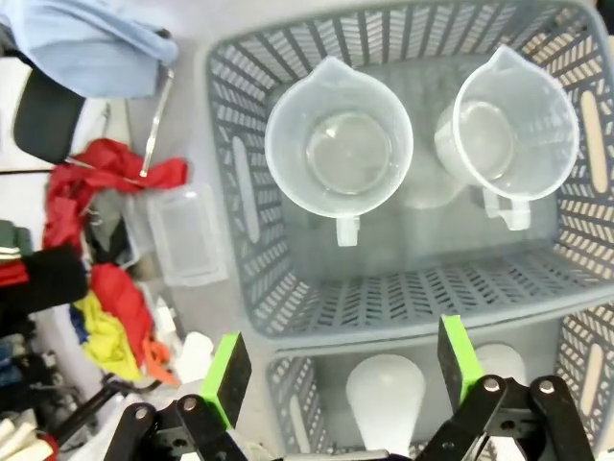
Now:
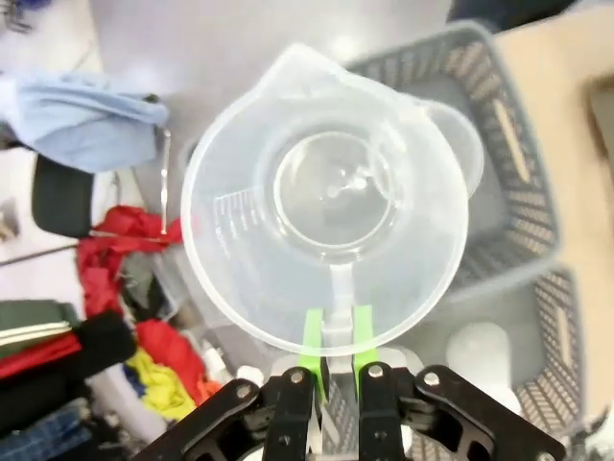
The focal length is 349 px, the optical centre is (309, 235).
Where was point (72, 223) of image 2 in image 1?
[50, 146]
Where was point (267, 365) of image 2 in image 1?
[219, 338]
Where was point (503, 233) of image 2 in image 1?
[547, 247]
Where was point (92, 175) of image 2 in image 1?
[83, 99]
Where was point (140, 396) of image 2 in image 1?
[81, 342]
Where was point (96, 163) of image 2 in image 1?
[90, 88]
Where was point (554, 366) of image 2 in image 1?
hidden
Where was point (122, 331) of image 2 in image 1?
[76, 270]
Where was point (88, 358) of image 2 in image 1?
[34, 292]
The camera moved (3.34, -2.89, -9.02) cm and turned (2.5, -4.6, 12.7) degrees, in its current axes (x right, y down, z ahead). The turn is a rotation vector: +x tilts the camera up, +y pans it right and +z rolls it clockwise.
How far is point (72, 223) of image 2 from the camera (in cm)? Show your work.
Match in image 1: (50, 146)
Lens distortion: too large to triangulate
Estimated depth ~ 113.2 cm
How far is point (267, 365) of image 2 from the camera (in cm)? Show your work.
Match in image 1: (219, 338)
Lens distortion: too large to triangulate
Estimated depth ~ 146.8 cm
